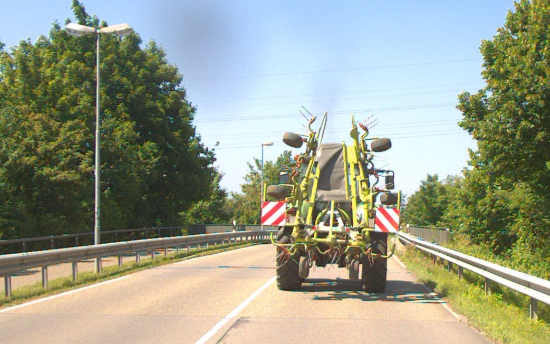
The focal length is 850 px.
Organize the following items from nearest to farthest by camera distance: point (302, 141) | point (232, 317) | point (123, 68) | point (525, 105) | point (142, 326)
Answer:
point (142, 326), point (232, 317), point (302, 141), point (525, 105), point (123, 68)

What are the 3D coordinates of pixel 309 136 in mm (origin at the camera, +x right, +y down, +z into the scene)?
(656, -642, 16150)

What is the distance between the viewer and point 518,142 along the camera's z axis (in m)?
28.8

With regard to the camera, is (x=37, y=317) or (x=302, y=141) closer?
(x=37, y=317)

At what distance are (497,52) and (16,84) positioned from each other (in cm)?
2117

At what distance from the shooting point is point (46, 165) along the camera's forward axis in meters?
35.0

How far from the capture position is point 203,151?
51.6m

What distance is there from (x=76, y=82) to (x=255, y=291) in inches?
1180

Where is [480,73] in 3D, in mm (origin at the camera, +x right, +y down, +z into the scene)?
(6893, -3176, 28321)

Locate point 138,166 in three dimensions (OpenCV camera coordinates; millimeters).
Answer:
(-6618, -228, 42515)

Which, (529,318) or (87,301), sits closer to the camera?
(529,318)

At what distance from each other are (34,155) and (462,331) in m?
26.6

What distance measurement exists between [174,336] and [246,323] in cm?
152

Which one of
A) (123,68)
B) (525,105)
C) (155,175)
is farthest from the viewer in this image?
(123,68)

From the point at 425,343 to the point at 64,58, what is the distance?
125 ft

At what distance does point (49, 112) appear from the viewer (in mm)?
38135

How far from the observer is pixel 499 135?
2574cm

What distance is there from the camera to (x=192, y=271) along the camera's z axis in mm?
23316

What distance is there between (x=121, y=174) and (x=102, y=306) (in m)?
27.3

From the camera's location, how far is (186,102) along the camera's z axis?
5203 cm

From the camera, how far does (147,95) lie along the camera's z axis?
49.9m

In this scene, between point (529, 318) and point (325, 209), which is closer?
point (529, 318)

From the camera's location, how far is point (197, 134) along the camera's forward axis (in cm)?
5138
